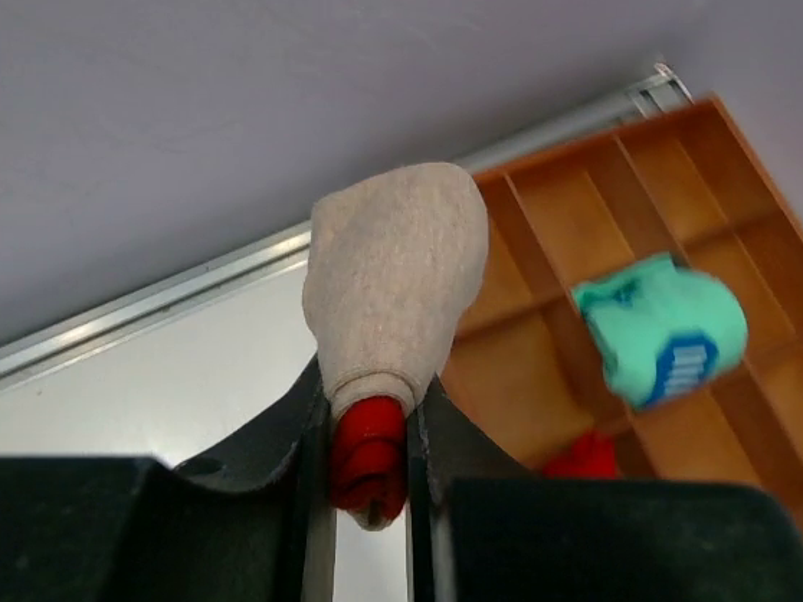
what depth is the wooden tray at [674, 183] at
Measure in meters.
0.42

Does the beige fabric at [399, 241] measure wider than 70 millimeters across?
no

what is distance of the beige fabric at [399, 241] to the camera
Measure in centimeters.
12

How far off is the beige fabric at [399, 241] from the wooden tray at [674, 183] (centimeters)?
36

